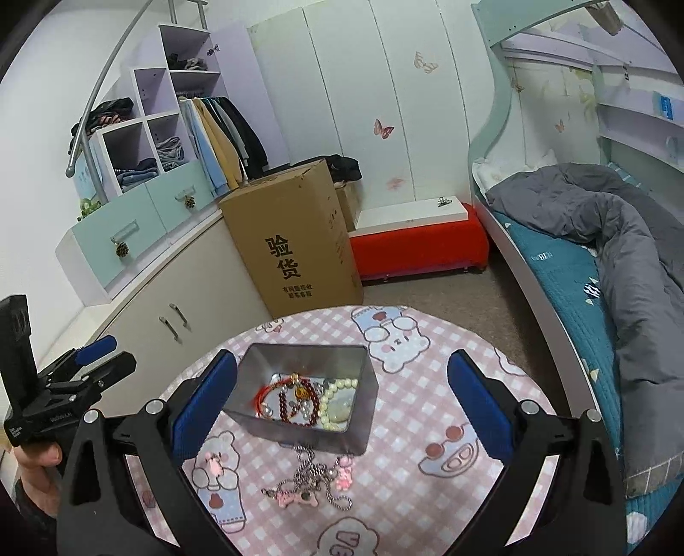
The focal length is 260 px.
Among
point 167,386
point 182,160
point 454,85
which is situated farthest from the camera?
point 454,85

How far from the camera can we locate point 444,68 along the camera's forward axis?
1.07 meters

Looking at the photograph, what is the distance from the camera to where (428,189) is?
153.8 centimetres

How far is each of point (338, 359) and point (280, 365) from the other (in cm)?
8.5

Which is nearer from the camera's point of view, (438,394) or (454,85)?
(438,394)

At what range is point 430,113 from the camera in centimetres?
125.7

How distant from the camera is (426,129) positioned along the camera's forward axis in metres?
1.32

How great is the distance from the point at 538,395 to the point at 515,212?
1.08 metres

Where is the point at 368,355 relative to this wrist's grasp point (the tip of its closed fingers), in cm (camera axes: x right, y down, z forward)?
(2.5, 3.7, 11.6)

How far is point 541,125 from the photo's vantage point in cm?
108.5

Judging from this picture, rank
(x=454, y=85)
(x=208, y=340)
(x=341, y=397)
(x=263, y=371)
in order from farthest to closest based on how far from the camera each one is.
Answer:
(x=454, y=85)
(x=208, y=340)
(x=263, y=371)
(x=341, y=397)

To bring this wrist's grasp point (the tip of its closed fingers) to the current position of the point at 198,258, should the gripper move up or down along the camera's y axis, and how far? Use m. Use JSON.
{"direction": "up", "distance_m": 0.118}

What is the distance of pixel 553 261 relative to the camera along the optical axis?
0.72m

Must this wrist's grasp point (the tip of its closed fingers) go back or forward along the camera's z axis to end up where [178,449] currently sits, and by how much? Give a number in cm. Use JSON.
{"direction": "back", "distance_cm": 7.6}

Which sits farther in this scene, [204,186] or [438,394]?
[204,186]

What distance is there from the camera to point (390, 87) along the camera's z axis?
1.21 meters

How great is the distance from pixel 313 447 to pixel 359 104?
161.3 centimetres

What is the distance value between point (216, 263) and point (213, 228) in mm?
153

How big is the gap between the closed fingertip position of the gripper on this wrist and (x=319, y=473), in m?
0.17

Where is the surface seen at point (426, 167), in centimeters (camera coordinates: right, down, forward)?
(52.1, -67.9, 146.1)

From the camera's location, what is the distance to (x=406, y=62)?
109.8 centimetres

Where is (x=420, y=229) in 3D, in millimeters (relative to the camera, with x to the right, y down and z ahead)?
(418, -263, 1338)

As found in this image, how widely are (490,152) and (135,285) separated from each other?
6.136 feet

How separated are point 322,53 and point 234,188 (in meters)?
0.97

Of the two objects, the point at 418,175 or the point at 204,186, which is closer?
the point at 204,186

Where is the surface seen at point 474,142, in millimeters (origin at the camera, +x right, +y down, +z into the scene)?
(796, -818, 1284)

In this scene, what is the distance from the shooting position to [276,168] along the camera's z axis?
151.2cm
